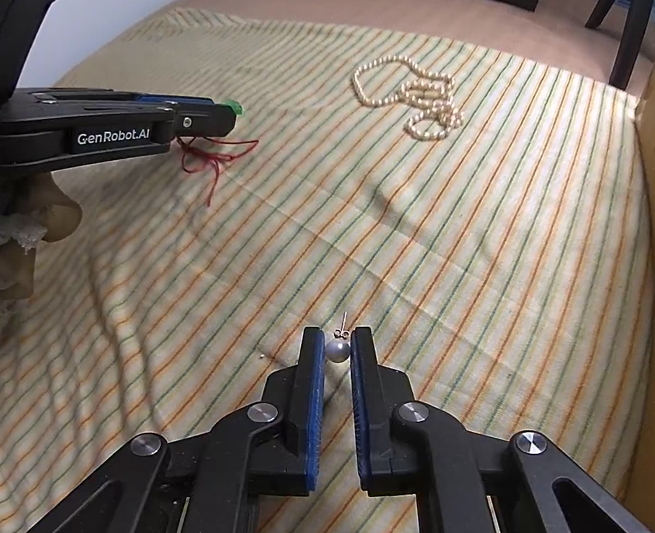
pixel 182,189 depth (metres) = 0.203
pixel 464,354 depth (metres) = 0.135
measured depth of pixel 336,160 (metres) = 0.195
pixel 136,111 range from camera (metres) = 0.121
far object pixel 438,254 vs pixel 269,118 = pixel 269,118
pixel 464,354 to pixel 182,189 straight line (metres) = 0.168
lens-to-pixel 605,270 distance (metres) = 0.138
